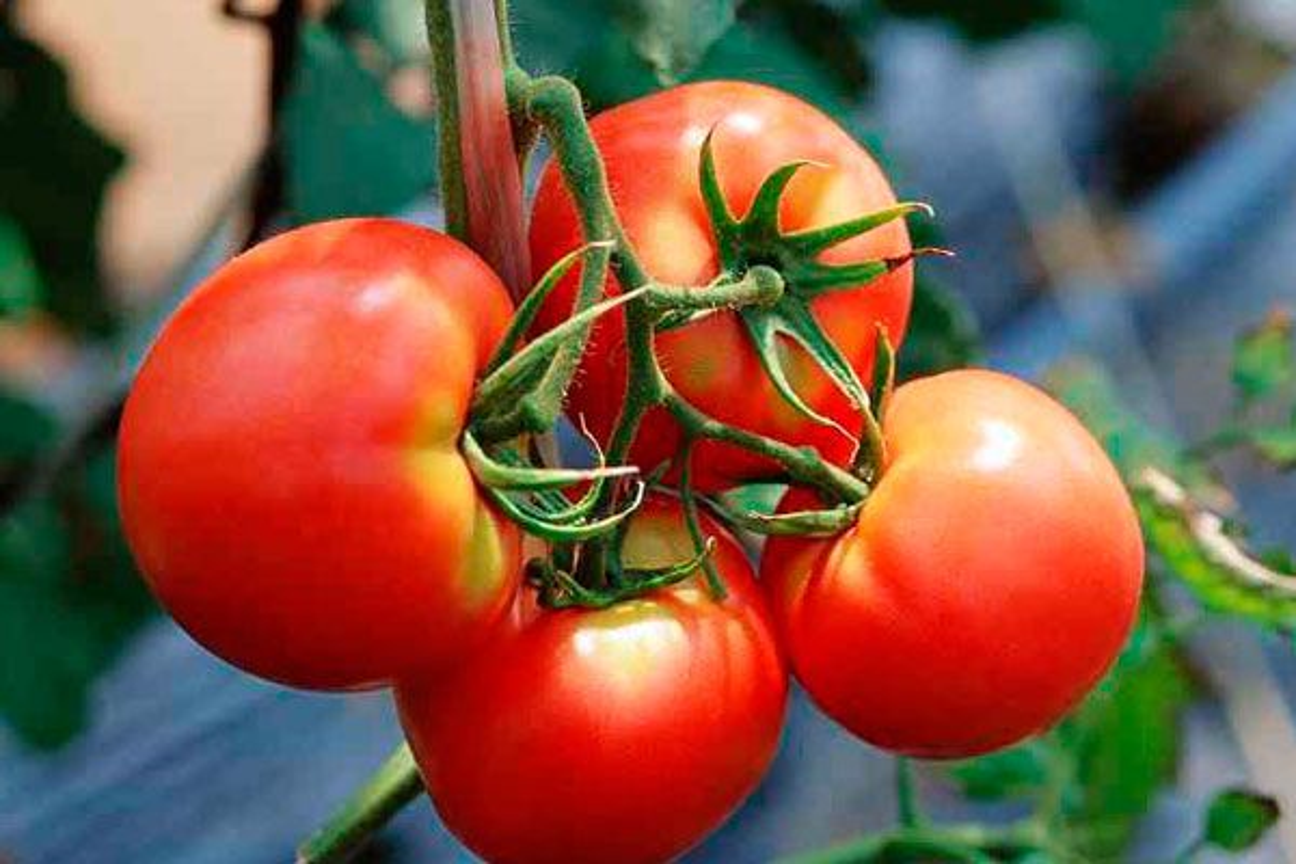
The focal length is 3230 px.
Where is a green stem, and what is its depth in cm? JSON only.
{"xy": [765, 448], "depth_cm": 50.6}
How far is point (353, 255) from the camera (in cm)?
48.3
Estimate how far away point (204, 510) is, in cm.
47.1
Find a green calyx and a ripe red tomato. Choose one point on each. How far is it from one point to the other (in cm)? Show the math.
Green calyx: pixel (795, 277), depth ≈ 50.5 cm
Ripe red tomato: pixel (322, 456), depth ≈ 47.0 cm
Offset in the image plane ≈ 7.6 cm
Depth offset = 50.5 − 47.0 = 3.5 cm
Distance = √(offset in the image plane² + depth offset²) = √(7.6² + 3.5²) = 8.4 cm
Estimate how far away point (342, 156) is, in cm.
72.9
